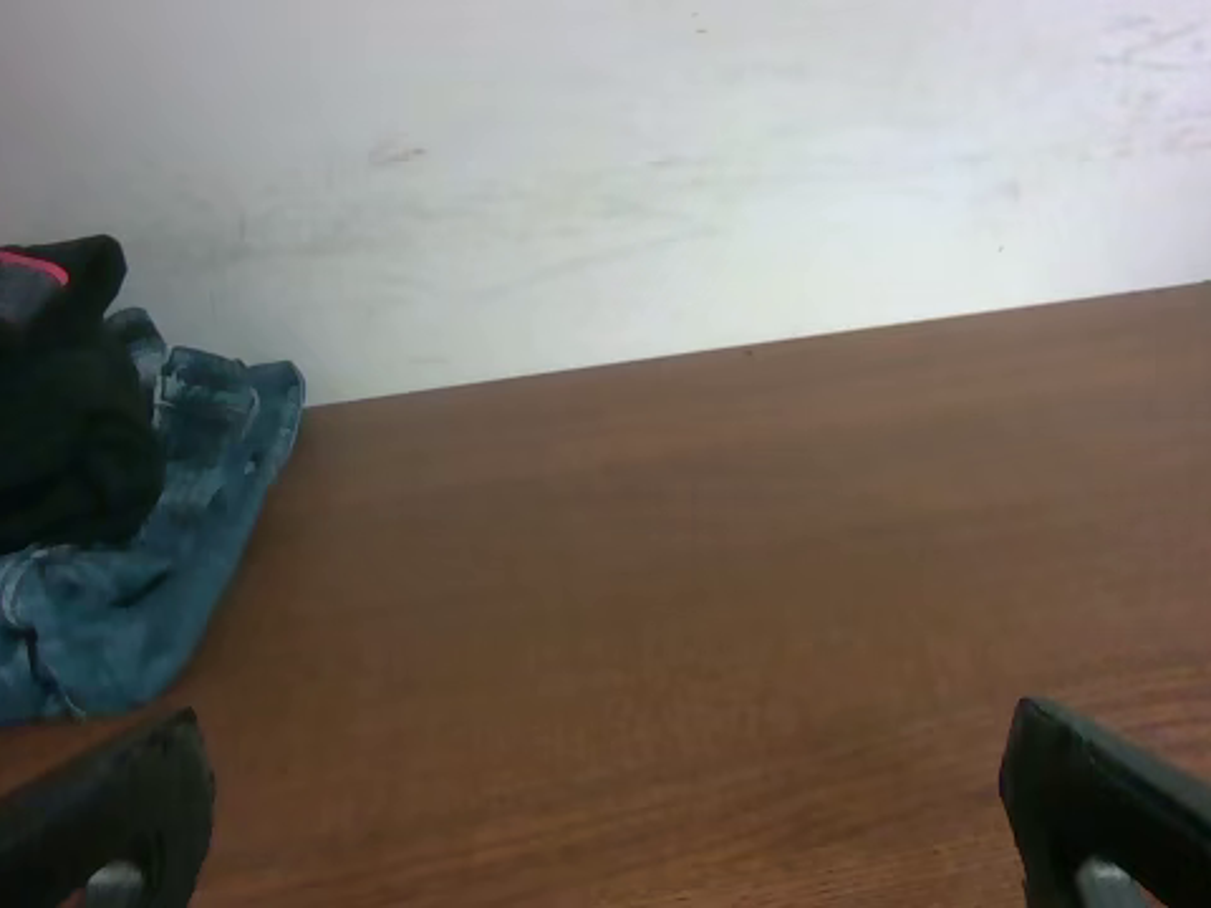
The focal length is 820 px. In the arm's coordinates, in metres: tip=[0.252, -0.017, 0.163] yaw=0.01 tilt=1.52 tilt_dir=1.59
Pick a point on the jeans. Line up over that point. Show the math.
Jeans: at (51, 634)
Spot straight below the gripper: below the image
Gap right in the image: about -0.240 m
Gap up in the image: about 0.185 m
Image right, in the arm's axes = (cos(yaw), sin(yaw)) = (cos(0.01), sin(0.01)) = (1.000, 0.010)
Image up, in the arm's axes = (-sin(yaw), cos(yaw)) = (-0.010, 1.000)
Move = gap right * image right + gap up * image up = -0.240 * (1.000, 0.010) + 0.185 * (-0.010, 1.000) = (-0.242, 0.183) m
New position = tip + move = (0.252, -0.017) + (-0.242, 0.183) = (0.010, 0.166) m
Length of the move = sqrt((-0.242)^2 + 0.183^2) = 0.303 m
Already lined up (within 0.02 m)? 0.303 >= 0.02, so no
